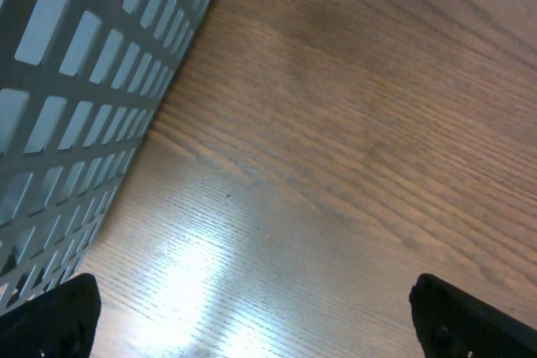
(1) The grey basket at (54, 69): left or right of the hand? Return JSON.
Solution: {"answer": "left"}
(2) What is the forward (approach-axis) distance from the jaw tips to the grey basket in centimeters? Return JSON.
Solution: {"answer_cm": 5.9}
